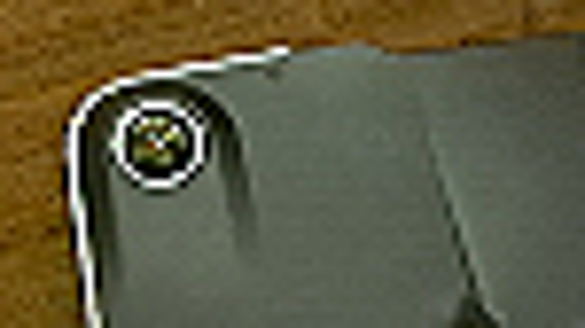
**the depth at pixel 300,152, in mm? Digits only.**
468

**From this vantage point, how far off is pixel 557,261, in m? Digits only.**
0.473

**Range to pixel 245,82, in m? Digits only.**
0.486

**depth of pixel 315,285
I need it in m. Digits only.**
0.434

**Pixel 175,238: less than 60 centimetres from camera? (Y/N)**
Y

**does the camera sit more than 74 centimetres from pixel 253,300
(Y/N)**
N

